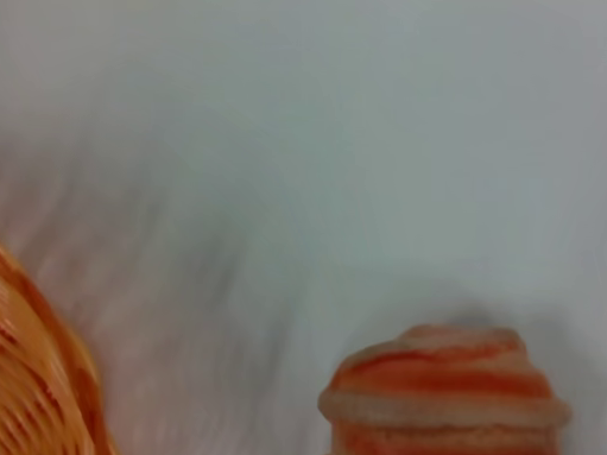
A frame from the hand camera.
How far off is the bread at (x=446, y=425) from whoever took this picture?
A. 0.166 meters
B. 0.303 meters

A. 0.166 meters

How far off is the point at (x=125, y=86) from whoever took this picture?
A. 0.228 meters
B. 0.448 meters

A. 0.228 meters

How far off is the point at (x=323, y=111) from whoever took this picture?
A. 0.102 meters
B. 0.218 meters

B. 0.218 meters

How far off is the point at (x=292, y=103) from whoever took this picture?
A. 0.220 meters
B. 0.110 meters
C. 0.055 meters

A. 0.220 meters

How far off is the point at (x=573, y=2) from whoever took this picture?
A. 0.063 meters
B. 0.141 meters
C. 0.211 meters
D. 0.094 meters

C. 0.211 meters

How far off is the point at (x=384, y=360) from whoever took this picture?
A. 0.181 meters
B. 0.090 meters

A. 0.181 meters

